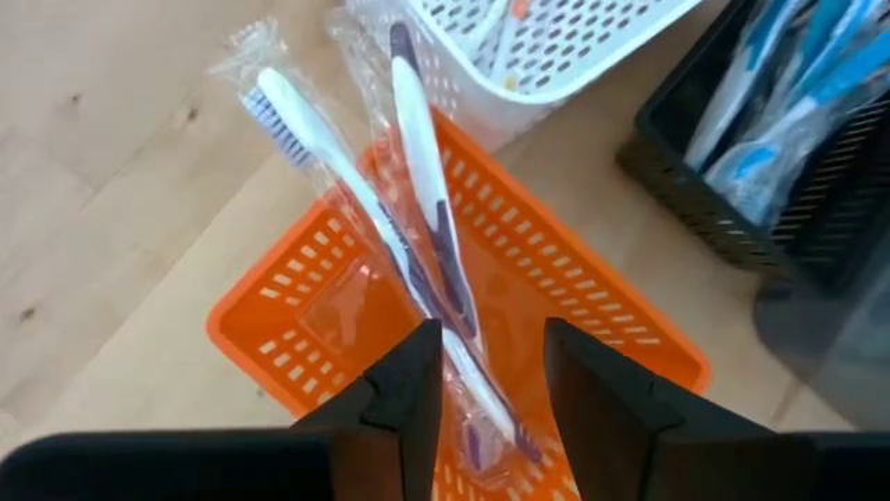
[request] In the approach direction, what's the distance between the fingertips and the orange basket at pixel (x=584, y=284) (centimetres)? Answer in a sentence.
[reply] Along the gripper's pointing direction, the orange basket at pixel (x=584, y=284) lies ahead of the fingertips by 7.1 centimetres.
[request] how far left-right is the orange basket at pixel (x=584, y=284) relative to the hand
Answer in centimetres. Answer in a sentence.
[reply] With respect to the gripper tips, the lateral displacement of the orange basket at pixel (x=584, y=284) is 4.5 centimetres to the right.
